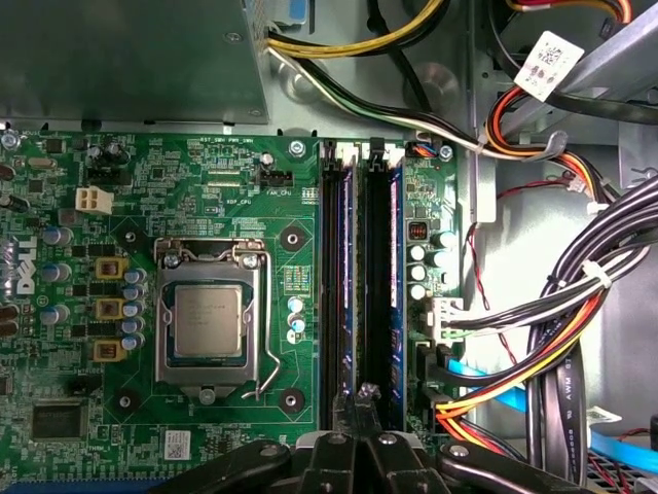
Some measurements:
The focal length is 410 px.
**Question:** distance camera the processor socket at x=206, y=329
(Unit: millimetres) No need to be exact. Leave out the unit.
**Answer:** 183

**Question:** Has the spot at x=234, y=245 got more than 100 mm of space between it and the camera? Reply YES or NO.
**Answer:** YES

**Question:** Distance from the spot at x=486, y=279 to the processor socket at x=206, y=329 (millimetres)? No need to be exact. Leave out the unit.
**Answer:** 142

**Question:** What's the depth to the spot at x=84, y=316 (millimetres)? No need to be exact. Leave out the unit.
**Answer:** 185

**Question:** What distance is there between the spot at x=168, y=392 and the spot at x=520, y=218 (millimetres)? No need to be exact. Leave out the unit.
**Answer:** 197

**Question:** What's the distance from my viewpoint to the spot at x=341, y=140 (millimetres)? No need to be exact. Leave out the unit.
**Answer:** 198

